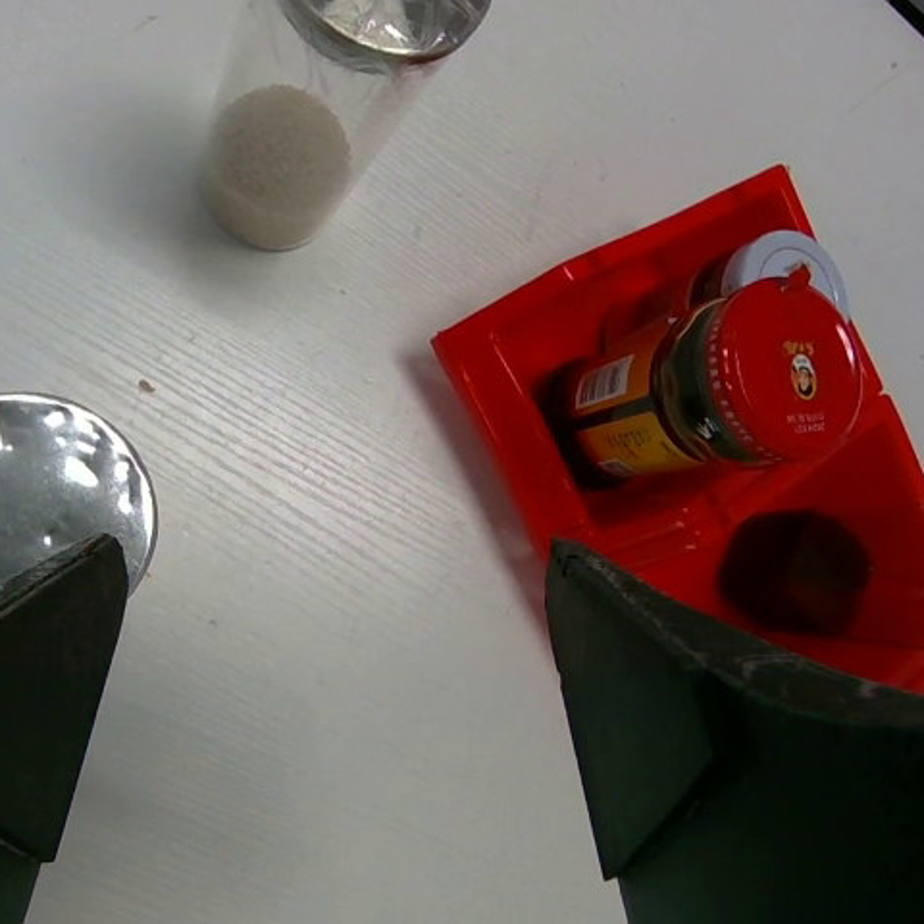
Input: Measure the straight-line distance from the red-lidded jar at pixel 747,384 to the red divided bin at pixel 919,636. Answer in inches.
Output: around 8.1 in
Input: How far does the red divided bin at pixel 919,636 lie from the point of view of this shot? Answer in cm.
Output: around 35.7 cm
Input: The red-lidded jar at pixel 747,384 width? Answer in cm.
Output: around 5.6 cm
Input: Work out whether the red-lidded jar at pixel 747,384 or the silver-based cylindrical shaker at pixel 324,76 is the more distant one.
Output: the red-lidded jar
